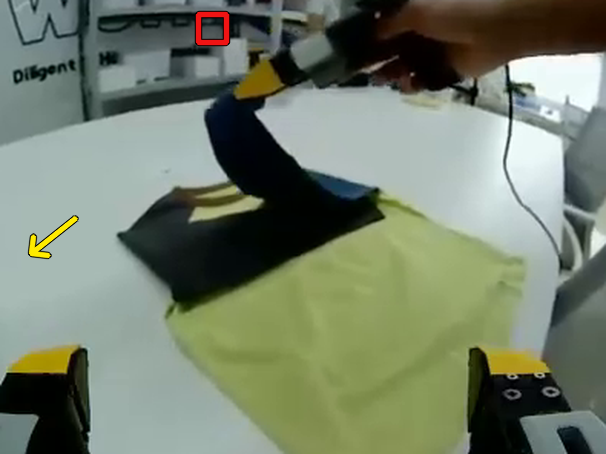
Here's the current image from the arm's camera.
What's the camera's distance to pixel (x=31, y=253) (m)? 0.295 m
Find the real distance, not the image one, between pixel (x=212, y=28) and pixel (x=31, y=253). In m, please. 2.965 m
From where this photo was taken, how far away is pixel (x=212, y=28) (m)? 2.537 m
